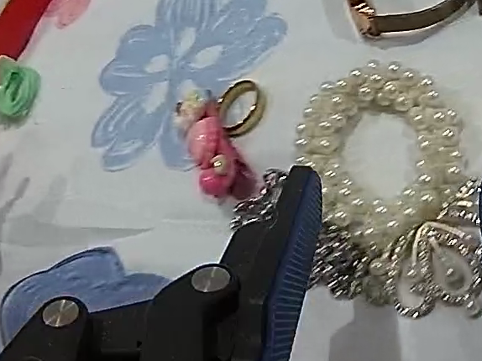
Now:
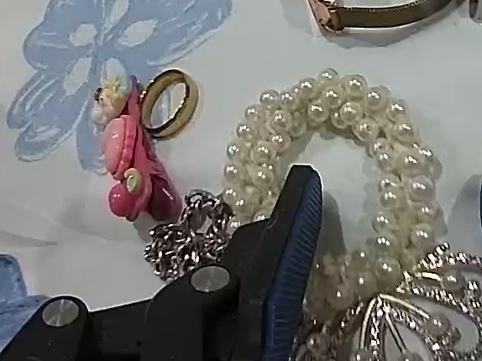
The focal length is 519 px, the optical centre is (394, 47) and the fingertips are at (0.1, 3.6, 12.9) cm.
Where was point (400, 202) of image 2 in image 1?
[435, 149]
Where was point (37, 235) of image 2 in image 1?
[131, 226]
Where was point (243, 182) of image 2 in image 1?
[310, 151]
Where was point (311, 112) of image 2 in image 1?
[360, 93]
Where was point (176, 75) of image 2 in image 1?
[246, 85]
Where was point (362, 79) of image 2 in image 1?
[398, 64]
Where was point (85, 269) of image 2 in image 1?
[177, 247]
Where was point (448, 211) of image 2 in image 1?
[473, 153]
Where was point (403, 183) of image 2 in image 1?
[435, 135]
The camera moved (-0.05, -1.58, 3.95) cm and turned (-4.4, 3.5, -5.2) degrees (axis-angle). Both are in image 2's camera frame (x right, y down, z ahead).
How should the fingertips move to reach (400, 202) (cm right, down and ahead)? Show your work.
In image 1: (435, 149)
Lens distortion: small
With the camera's turn undone = (435, 149) rotated by (4.4, -3.5, 5.2) degrees = (395, 110)
Parallax in y = 110 - 202 = -92 px
Pixels from centre = 110 - 47 = 63 px
Depth = (focal length * move down - pixels from centre * move ahead) / parallax = (519 * (-1.58) - 63 * 3.95) / (-92) = (-820.02 - 248.85) / (-92) = -1068.87 / (-92) = 11.6 cm
Right of the camera = (x - centre x) * depth / focal length = (400 - 394) * 11.6 / 519 = 0.1 cm
Down from the camera = (y - centre y) * depth / focal length = (202 - 47) * 11.6 / 519 = 3.5 cm
From the fingertips = (right, down, depth) - fingertips = (0.1, 3.5, 11.6) - (0.1, 3.6, 12.9) = (0.0, -0.1, -1.3) cm
Between the fingers? yes
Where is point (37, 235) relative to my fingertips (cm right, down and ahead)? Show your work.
In image 1: (131, 226)
Lens distortion: too large to triangulate
Estimated depth ≈ 13.5 cm
Right of the camera ≈ -12.0 cm
Down from the camera ≈ 6.3 cm
From the fingertips = (right, down, depth) - fingertips = (-12.0, 6.3, 13.5) - (0.1, 3.6, 12.9) = (-12.1, 2.7, 0.6) cm
Between the fingers? no
